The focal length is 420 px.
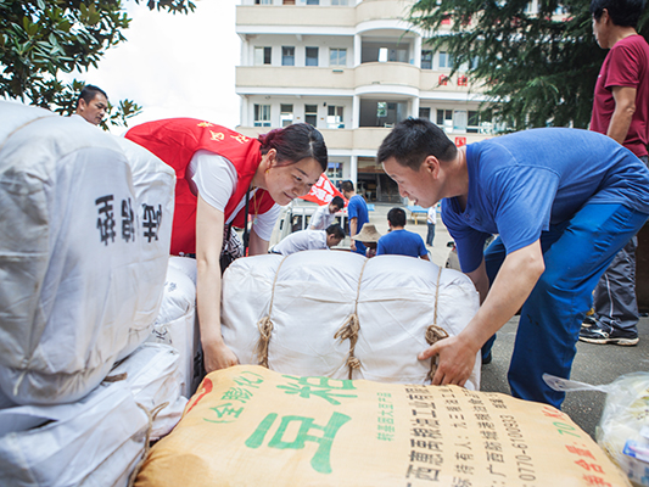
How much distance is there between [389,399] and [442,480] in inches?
11.7

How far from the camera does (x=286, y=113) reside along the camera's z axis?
1971cm

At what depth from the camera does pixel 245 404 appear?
1118 millimetres

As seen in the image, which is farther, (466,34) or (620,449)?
(466,34)

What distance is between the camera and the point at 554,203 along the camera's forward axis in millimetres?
1557

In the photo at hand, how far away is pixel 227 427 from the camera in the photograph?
102 centimetres

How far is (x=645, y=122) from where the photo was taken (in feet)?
7.13

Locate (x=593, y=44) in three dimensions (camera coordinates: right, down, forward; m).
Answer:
(3.08, -2.28, 4.77)

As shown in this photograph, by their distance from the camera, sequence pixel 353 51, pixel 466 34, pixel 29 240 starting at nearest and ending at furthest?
1. pixel 29 240
2. pixel 466 34
3. pixel 353 51

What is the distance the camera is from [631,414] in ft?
3.56

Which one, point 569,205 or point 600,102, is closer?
point 569,205

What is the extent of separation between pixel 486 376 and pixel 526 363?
0.63m

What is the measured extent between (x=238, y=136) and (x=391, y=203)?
747 inches

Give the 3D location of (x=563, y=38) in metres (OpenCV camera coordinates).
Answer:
(2.91, -2.50, 5.09)

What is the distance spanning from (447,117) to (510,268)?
795 inches

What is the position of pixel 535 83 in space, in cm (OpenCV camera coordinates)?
(229, -174, 453)

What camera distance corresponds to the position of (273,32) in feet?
61.1

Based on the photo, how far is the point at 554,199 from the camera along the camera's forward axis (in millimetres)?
1540

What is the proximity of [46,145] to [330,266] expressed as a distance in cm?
96

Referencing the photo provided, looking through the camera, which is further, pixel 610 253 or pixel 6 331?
pixel 610 253

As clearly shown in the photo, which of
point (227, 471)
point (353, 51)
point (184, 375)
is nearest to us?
point (227, 471)

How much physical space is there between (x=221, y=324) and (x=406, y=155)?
3.02ft

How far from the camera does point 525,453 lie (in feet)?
3.20
